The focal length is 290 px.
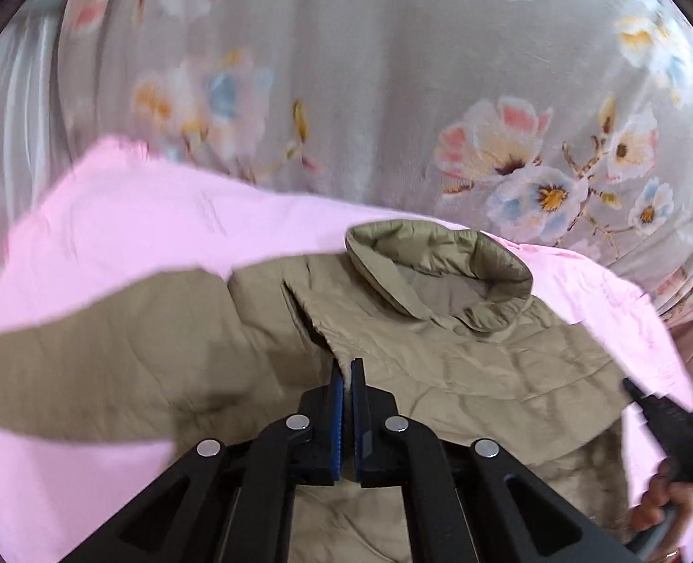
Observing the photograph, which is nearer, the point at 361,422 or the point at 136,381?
the point at 361,422

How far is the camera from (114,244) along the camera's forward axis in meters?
0.27

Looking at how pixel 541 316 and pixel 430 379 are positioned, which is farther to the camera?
pixel 541 316

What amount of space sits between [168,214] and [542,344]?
0.53 meters

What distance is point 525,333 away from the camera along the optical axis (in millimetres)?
329

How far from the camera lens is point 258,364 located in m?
0.23

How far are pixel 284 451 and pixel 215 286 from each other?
239 millimetres

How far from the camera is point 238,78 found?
33.4 cm

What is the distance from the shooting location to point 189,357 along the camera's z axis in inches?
8.29

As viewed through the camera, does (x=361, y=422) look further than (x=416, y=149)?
No

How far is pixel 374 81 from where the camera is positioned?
33.6 centimetres

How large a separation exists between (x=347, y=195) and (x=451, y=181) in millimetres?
182

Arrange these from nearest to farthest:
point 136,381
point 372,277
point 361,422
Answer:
point 361,422 → point 136,381 → point 372,277

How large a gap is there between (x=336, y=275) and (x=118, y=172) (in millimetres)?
397

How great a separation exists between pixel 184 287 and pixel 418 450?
25.6cm

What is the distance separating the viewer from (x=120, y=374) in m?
0.18

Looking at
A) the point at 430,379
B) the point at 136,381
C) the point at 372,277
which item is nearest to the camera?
the point at 136,381

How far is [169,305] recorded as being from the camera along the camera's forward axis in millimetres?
229

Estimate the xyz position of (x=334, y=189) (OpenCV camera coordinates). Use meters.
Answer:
(-0.021, -0.158, 0.479)

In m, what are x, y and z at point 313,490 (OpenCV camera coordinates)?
(-0.023, 0.144, 0.162)

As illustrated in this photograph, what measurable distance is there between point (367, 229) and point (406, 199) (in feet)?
0.62

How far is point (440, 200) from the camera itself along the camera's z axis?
484mm

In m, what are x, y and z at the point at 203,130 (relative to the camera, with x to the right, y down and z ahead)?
(-0.241, -0.258, 0.399)
